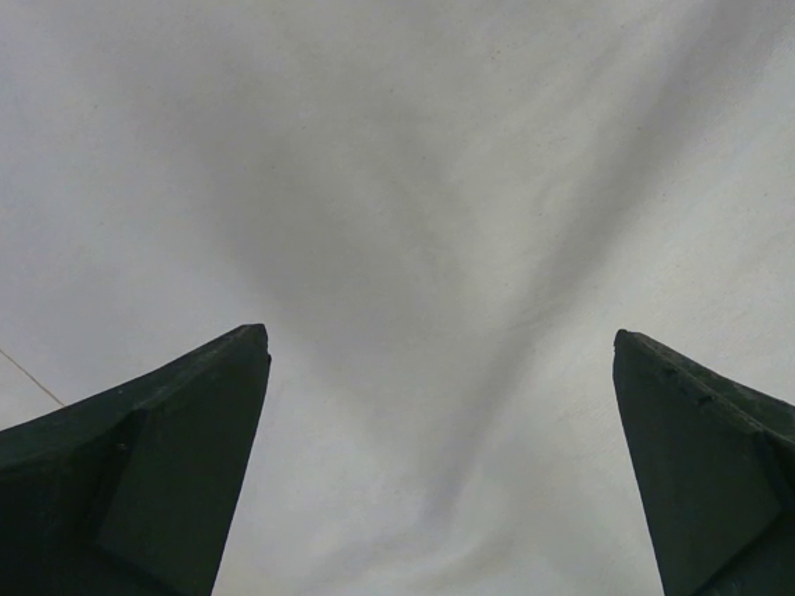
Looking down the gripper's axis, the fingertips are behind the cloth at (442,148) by 0.093 m.
